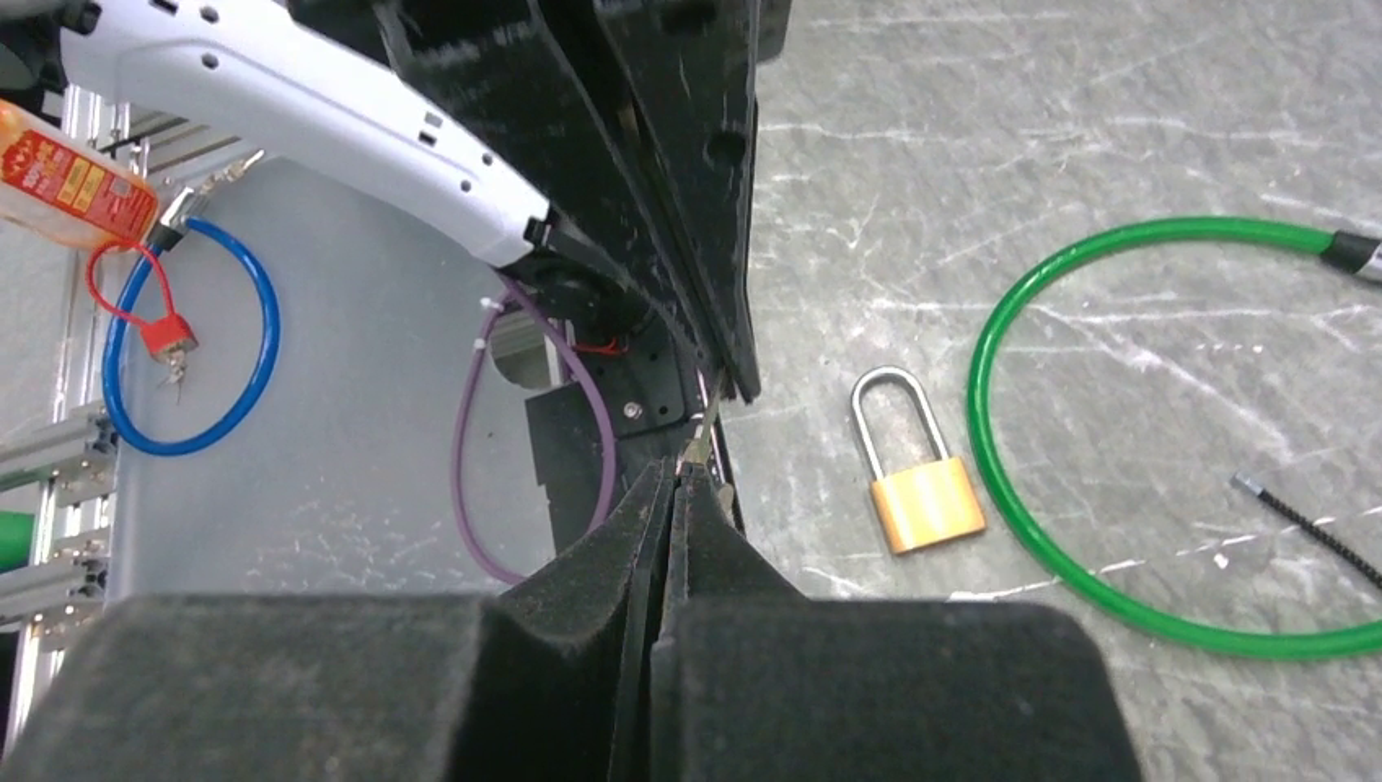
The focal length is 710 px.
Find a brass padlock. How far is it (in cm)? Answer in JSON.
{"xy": [923, 497], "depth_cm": 41.5}
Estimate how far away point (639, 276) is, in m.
0.150
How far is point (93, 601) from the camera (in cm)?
55.1
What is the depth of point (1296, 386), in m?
0.401
